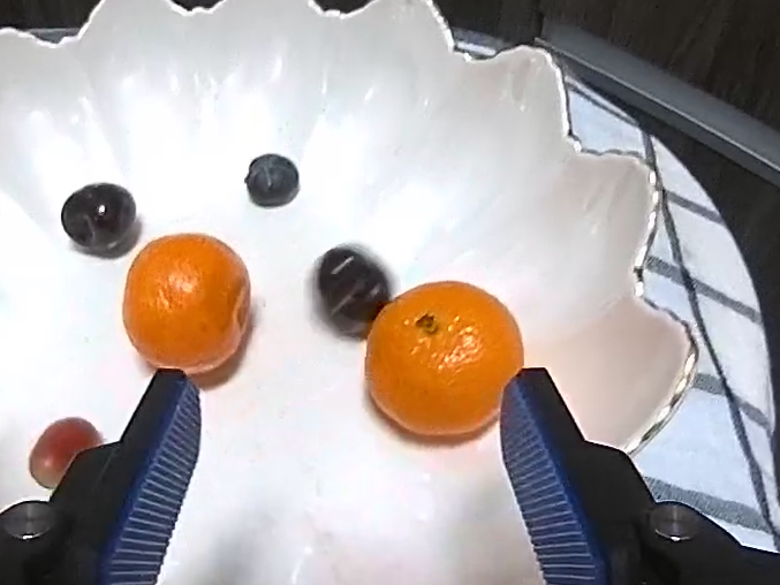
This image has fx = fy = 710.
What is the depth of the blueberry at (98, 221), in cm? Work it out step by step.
Actual size ≈ 2.7 cm
Opposite edges: (98, 183), (98, 255)
Apparent size = 255 − 183 = 72 px
Depth = focal length × actual size ÷ apparent size = 710 × 2.7 ÷ 72 = 26.6 cm
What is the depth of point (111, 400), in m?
0.216
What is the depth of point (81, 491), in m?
0.083
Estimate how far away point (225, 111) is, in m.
0.295
